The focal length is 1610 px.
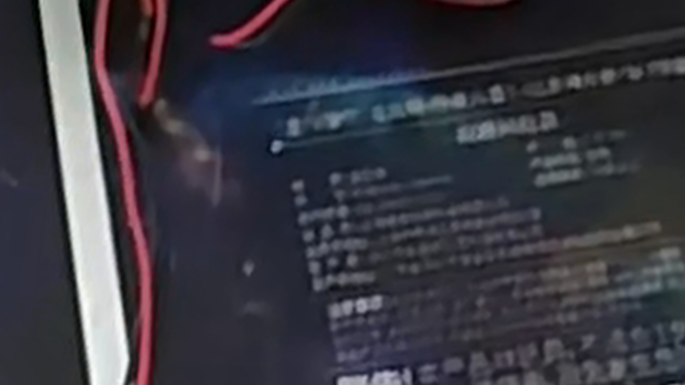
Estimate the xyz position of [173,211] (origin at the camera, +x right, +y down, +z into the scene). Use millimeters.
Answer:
(-25, 3, 236)

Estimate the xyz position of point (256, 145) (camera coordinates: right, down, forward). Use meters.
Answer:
(-0.013, -0.007, 0.241)

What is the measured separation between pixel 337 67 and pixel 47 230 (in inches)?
2.00

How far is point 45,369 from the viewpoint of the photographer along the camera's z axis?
225mm

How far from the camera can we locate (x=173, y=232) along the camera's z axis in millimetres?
234

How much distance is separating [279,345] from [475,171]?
0.040 m

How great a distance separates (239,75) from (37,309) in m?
0.047

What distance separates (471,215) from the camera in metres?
0.238

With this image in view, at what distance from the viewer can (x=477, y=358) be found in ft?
0.750

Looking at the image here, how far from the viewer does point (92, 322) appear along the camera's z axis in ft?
0.747

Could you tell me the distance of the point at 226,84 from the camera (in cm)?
24.5

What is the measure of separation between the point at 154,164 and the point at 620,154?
0.229 ft

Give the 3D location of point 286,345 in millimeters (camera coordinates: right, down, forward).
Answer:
(-8, 22, 228)

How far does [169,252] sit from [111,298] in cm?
1.1

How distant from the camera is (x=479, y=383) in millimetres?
227

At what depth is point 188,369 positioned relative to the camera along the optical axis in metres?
0.226

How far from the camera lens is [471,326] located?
0.757 feet
